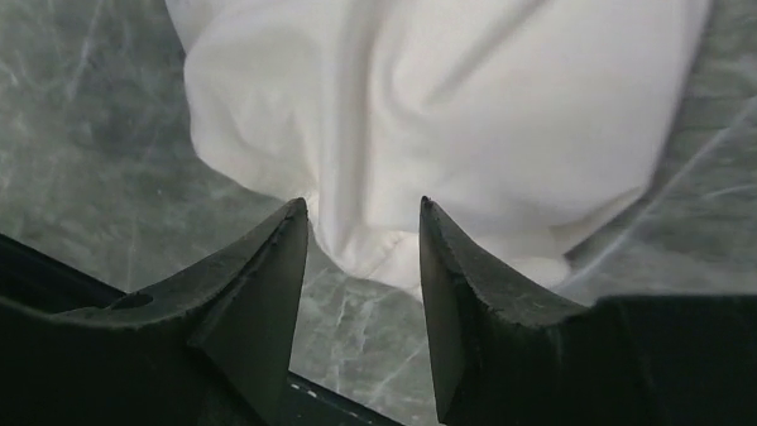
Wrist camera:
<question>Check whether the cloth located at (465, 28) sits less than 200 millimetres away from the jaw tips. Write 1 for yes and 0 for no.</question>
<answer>1</answer>
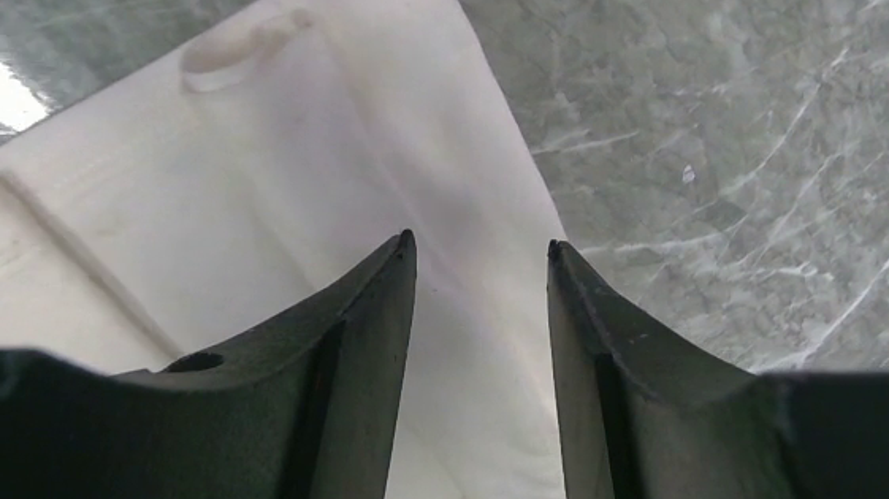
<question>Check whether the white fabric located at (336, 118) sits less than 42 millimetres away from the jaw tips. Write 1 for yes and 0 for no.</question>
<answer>0</answer>
